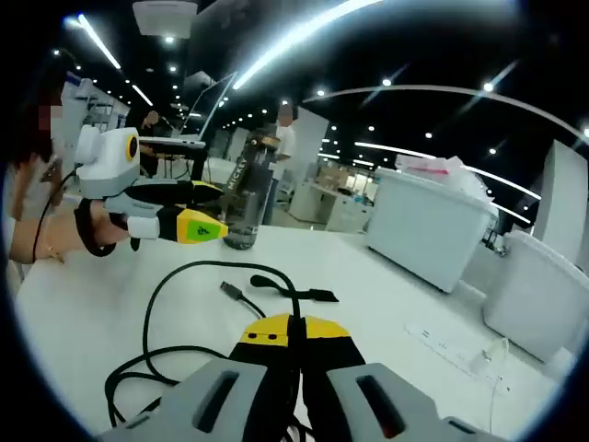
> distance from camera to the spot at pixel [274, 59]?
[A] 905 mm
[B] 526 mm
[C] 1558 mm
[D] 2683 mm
[D]
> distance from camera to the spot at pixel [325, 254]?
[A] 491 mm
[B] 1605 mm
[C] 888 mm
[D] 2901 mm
[A]
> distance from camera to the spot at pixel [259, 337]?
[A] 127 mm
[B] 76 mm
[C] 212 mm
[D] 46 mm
[B]
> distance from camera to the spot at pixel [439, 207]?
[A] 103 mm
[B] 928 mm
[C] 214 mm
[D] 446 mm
[D]
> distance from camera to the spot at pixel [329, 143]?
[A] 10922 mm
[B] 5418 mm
[B]
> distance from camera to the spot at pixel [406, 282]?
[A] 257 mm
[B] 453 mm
[B]
